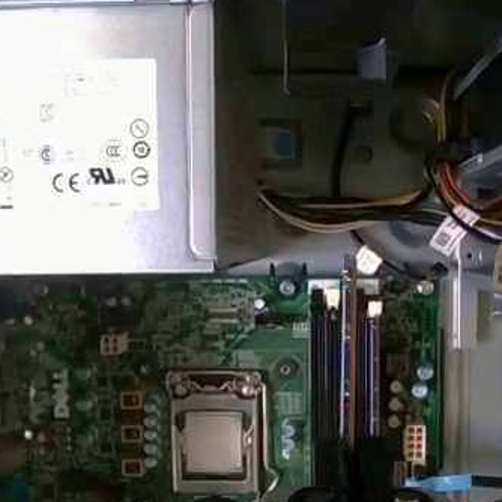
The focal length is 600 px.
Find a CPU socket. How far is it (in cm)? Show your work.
Position in the image: (217, 403)
Opposite edges: (172, 432), (263, 432)
Size in the image = 263 - 172 = 91 px
Real size: about 4.8 cm
Depth = focal length * real size / size in the image = 600 * 4.8 / 91 = 31.6 cm
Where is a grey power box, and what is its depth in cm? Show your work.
Position in the image: (26, 137)
Opposite edges: (35, 5), (38, 272)
Size in the image = sqrt((38 - 35)^2 + (272 - 5)^2) = 267 px
Real size: about 7.6 cm
Depth = focal length * real size / size in the image = 600 * 7.6 / 267 = 17.1 cm
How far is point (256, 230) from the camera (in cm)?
28.1
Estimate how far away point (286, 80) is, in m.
0.17
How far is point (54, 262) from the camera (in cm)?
17.1
